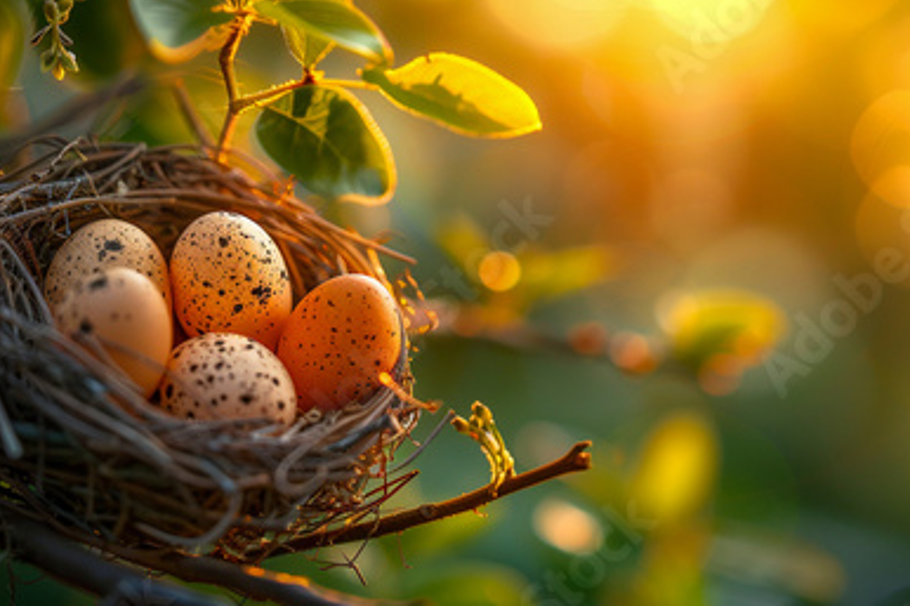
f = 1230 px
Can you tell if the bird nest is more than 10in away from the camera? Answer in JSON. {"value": false}
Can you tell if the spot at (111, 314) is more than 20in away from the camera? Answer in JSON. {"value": false}
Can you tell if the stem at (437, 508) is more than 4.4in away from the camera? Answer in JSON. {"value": true}
